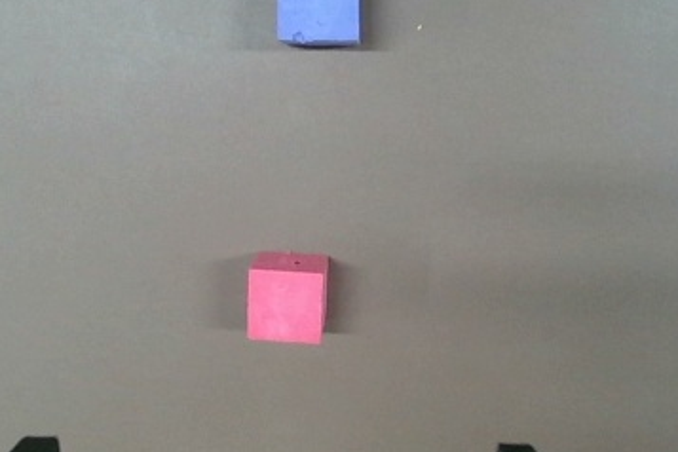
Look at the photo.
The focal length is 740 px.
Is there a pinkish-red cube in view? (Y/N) Y
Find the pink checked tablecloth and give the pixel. not in this picture
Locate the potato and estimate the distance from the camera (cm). not found
